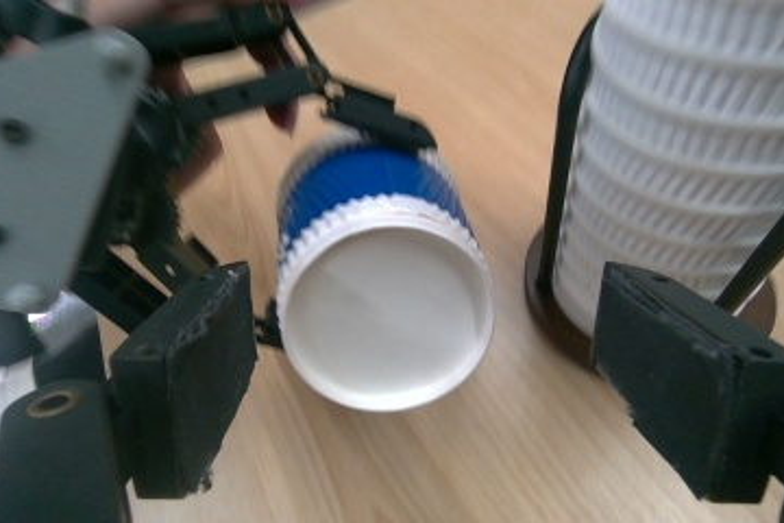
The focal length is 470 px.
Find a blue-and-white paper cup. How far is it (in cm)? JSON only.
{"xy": [384, 282], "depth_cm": 12.9}
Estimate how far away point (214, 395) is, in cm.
7.4
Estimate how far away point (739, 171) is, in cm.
12.0
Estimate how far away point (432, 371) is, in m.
0.141
